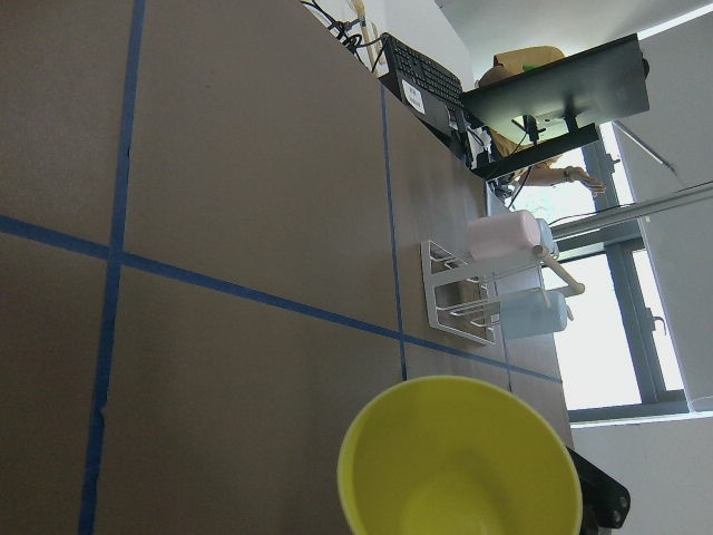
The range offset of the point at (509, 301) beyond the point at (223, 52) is 25.2 centimeters.
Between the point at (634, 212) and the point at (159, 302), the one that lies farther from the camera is the point at (634, 212).
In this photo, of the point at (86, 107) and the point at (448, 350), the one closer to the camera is the point at (86, 107).
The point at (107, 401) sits 32.9 centimeters from the camera.
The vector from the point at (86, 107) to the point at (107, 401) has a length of 20.4 centimeters.
